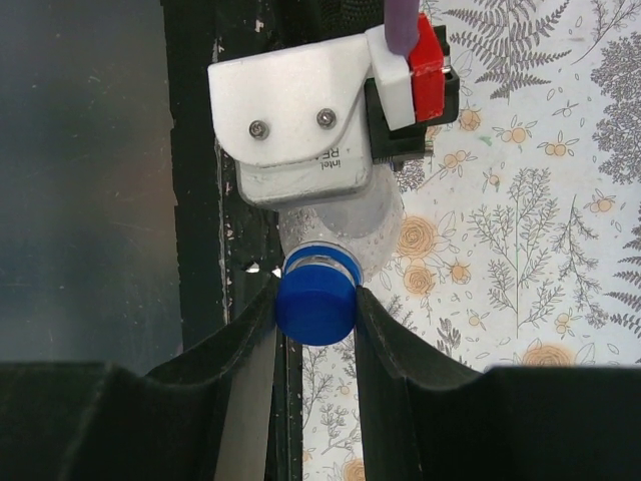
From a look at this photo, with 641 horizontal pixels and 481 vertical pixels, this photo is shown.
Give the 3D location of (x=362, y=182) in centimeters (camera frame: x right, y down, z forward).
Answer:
(1.2, -1.8, 11.4)

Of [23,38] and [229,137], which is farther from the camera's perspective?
[23,38]

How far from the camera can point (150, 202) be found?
1.409 ft

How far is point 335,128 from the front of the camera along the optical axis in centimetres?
11.0

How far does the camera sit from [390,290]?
0.385m

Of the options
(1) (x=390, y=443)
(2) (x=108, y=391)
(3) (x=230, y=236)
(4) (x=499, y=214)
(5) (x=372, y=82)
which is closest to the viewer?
(2) (x=108, y=391)

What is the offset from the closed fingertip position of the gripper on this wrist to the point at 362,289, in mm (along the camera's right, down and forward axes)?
(16, -4, -10)

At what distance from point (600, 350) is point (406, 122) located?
1.198ft

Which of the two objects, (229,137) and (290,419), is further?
(290,419)

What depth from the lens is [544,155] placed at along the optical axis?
1.121 ft

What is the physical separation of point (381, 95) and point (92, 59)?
455 mm

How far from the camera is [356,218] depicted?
190 mm

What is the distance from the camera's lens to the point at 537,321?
1.180 feet

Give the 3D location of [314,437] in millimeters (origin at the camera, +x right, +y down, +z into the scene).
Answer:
(-6, 208, 423)

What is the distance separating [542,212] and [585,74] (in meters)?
0.119

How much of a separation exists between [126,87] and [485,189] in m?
0.382

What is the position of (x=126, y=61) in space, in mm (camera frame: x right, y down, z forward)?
(-207, -195, 415)

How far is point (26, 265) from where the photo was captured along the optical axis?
18.77 inches

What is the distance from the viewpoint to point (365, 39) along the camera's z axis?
107 millimetres

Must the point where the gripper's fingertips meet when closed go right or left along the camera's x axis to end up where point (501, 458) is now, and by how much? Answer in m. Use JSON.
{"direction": "right", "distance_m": 0.016}

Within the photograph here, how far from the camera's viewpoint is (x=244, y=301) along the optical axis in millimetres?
422

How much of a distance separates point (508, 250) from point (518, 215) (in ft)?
0.105

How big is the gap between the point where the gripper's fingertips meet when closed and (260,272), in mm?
274

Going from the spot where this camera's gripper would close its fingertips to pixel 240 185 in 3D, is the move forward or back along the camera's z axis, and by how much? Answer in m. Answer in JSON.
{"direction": "back", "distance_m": 0.029}

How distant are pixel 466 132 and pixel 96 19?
0.402m

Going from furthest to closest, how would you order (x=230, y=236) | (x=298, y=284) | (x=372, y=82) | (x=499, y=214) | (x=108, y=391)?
(x=230, y=236)
(x=499, y=214)
(x=298, y=284)
(x=372, y=82)
(x=108, y=391)
